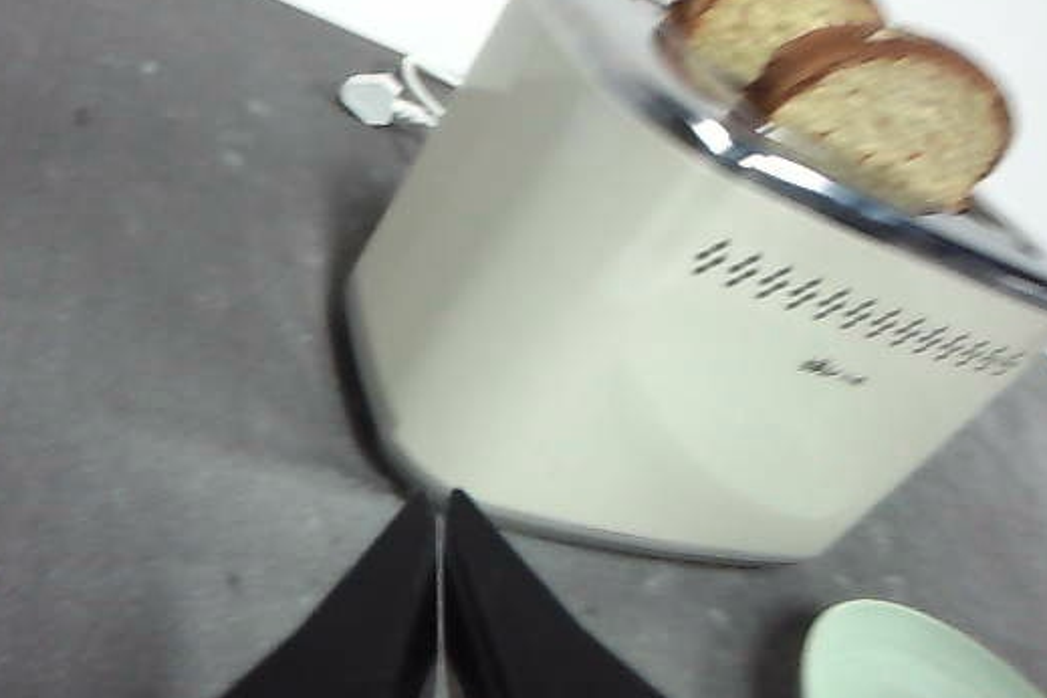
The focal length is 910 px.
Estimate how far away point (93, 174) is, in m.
0.424
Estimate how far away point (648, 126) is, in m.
0.267
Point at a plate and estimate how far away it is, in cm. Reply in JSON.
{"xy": [902, 696], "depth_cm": 41.5}
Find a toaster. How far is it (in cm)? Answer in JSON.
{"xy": [648, 333], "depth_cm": 29.6}
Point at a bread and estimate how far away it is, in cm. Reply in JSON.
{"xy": [751, 1], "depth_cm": 34.7}
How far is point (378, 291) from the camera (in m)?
0.380
